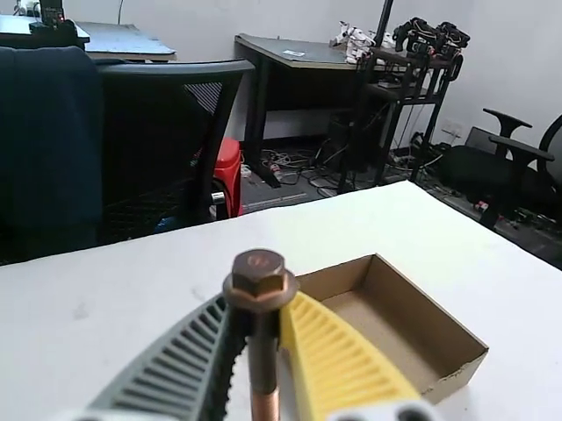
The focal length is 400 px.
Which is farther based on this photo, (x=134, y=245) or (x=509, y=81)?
(x=509, y=81)

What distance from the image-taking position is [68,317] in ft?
1.29

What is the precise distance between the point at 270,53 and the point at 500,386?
2047 mm

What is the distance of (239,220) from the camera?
58.5 cm

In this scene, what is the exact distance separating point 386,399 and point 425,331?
37.2 cm

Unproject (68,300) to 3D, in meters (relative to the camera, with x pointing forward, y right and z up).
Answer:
(0.412, -0.221, -0.091)

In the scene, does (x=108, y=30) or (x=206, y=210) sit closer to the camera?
(x=206, y=210)

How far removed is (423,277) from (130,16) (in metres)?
2.06

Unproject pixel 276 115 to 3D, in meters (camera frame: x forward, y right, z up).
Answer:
(2.858, -0.044, 0.702)

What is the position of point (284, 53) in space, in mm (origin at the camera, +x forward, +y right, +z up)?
(2183, 15, 877)

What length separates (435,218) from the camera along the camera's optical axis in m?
0.67

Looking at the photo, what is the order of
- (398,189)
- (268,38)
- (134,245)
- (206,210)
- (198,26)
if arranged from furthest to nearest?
(268,38), (198,26), (206,210), (398,189), (134,245)

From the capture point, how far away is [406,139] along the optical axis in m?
3.06

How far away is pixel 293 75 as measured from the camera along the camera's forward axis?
2.63m

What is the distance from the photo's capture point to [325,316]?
0.10 meters

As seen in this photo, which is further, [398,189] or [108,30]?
[108,30]

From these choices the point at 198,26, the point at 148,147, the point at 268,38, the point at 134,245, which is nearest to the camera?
the point at 134,245

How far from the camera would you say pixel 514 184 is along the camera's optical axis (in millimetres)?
1608

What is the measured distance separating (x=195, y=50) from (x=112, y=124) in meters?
1.88

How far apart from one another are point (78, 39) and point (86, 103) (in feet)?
2.47

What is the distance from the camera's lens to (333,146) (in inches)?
110.53

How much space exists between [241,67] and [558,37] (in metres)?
2.38

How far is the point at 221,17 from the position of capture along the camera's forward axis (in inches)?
88.09
